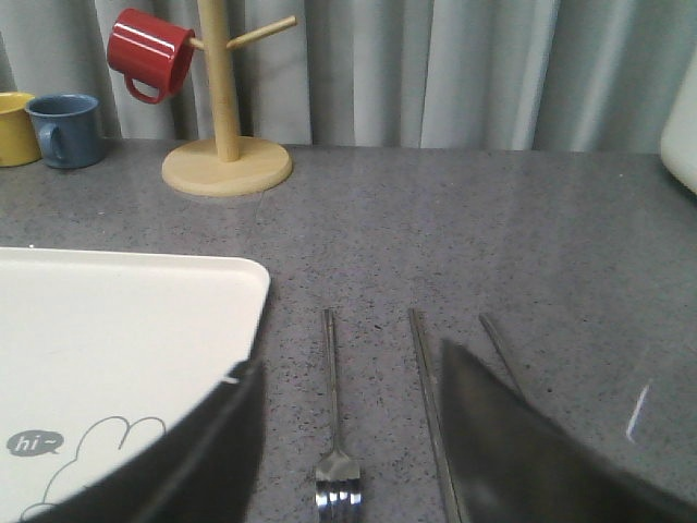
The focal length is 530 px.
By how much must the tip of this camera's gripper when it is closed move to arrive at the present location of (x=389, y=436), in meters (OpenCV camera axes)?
(0.024, 0.081, 0.209)

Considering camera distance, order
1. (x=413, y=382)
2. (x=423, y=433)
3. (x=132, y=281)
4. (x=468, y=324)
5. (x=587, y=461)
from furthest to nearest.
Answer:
(x=132, y=281)
(x=468, y=324)
(x=413, y=382)
(x=423, y=433)
(x=587, y=461)

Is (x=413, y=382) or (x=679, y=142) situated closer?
(x=413, y=382)

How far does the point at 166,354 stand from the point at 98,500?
32.6 cm

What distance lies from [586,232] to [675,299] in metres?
0.11

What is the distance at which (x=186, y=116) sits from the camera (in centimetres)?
70.3

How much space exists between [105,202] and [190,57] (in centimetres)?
17.6

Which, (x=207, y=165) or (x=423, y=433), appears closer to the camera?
(x=423, y=433)

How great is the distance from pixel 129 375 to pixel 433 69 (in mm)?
488

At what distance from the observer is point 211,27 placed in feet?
1.77

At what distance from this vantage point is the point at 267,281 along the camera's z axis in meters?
0.43

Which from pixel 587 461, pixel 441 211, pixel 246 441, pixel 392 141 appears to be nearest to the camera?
pixel 587 461

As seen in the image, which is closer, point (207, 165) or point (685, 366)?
point (685, 366)

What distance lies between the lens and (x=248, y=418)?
0.11m

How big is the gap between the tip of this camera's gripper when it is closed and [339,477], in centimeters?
20.2

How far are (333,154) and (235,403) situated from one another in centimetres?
59.7

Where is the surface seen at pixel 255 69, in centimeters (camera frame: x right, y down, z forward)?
(-10.8, -21.6, 64.8)

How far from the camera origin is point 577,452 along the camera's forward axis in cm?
7.6

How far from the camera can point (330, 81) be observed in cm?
68.0

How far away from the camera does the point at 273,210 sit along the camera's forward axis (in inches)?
21.73

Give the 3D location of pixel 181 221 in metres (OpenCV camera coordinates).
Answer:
(-0.161, -0.027, 0.528)

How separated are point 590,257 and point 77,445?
432mm

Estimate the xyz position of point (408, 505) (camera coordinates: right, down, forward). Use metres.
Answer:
(0.034, 0.137, 0.289)

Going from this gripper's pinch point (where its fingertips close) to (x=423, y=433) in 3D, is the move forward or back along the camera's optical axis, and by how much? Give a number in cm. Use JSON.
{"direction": "forward", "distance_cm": 21.1}

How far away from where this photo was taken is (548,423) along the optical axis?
3.37 inches

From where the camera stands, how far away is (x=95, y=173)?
0.61 metres

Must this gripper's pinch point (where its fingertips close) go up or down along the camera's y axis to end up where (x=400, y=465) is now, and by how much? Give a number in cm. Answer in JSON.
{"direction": "down", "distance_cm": 9.2}
